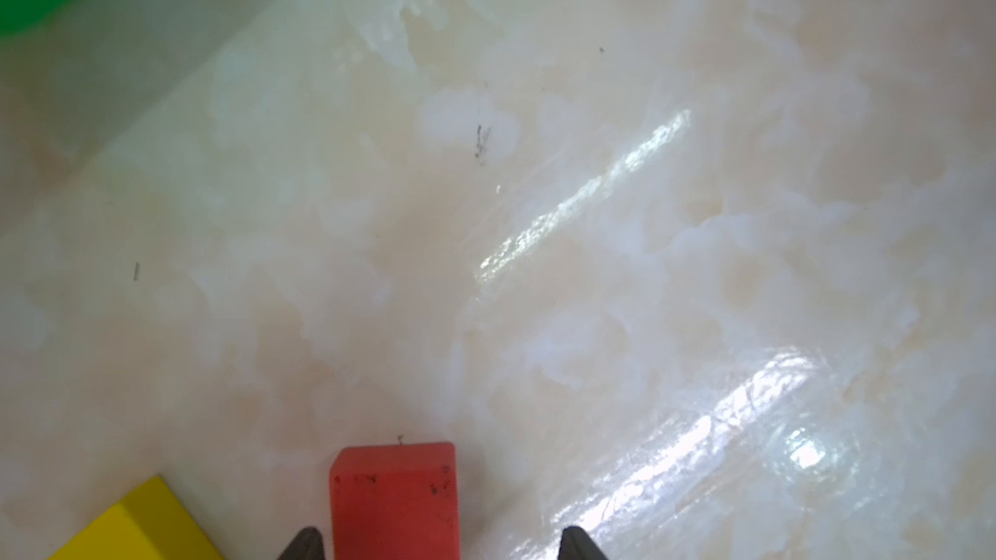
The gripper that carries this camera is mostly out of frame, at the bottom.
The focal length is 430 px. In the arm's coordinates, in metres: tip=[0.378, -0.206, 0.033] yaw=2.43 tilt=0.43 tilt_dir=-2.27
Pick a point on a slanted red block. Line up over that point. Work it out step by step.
Slanted red block: at (390, 483)
Where the gripper would land: (445, 533)
Error right in the picture ~ -0.013 m
Error up in the picture ~ 0.012 m
Picture right, in the arm's axes = (cos(yaw), sin(yaw)) = (cos(2.43), sin(2.43)) = (-0.757, 0.653)
Picture up, in the arm's axes = (-sin(yaw), cos(yaw)) = (-0.653, -0.757)
Move = error right * picture right + error up * picture up = -0.013 * (-0.757, 0.653) + 0.012 * (-0.653, -0.757) = (0.002, -0.018) m
Goal = tip + move = (0.378, -0.206) + (0.002, -0.018) = (0.380, -0.224) m
Length of the move = sqrt(0.002**2 + (-0.018)**2) = 0.018 m
Lined up to begin with (within 0.02 m)? 0.018 < 0.02, so yes
